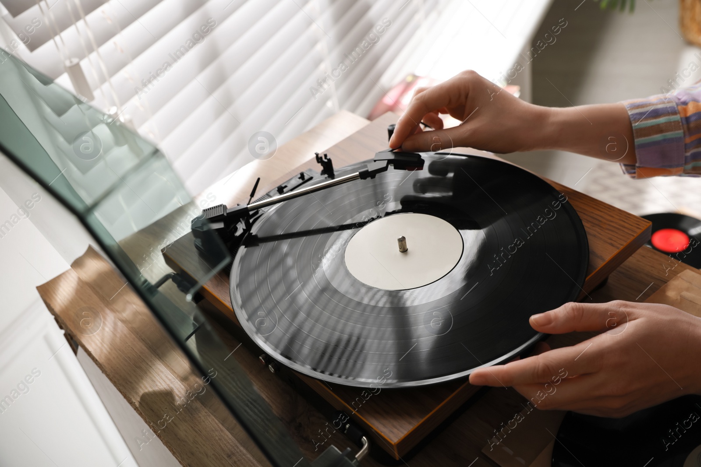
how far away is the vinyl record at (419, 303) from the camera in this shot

54.1 cm

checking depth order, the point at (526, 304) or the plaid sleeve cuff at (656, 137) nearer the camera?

the point at (526, 304)

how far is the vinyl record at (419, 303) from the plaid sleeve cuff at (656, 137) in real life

30.0 cm

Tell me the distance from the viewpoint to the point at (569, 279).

53.3 cm

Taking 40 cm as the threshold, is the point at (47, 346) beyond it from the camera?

yes

